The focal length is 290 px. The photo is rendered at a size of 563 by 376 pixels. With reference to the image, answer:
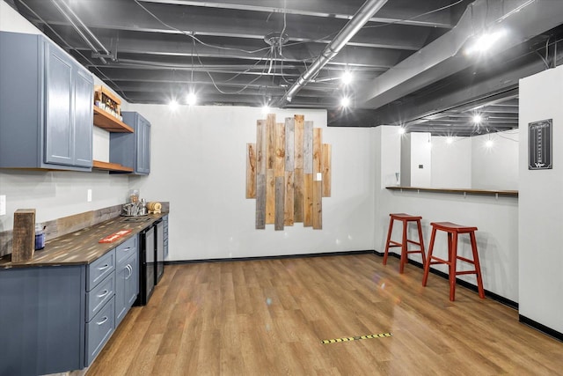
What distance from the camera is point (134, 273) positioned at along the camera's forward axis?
2.94 meters

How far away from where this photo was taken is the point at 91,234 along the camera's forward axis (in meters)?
2.81

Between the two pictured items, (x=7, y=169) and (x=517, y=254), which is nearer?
(x=7, y=169)

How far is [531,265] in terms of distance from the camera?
2717 mm

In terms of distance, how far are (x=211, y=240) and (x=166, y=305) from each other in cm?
178

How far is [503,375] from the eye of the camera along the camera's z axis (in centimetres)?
204

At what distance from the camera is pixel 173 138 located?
4.78 meters

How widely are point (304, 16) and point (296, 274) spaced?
129 inches

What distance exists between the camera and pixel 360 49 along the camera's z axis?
11.6 ft

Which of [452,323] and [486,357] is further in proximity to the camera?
[452,323]

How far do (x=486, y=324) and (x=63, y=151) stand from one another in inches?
155

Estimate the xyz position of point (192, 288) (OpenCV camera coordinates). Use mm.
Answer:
(-1133, 1273, 3682)

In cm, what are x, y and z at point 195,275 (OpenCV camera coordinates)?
(-124, 126, 421)

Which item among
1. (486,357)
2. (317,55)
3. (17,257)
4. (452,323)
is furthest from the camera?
(317,55)

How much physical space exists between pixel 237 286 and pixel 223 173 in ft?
6.49

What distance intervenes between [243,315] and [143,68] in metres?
3.10

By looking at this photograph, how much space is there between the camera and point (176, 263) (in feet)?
15.7

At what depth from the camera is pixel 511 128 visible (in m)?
6.88

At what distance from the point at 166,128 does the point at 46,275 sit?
330cm

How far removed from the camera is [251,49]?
10.7 ft

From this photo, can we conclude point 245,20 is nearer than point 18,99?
No

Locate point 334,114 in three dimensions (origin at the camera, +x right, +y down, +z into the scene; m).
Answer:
(0.97, -1.34, 5.27)

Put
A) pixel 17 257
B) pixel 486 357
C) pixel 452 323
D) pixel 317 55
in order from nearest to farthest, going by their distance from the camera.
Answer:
pixel 17 257, pixel 486 357, pixel 452 323, pixel 317 55
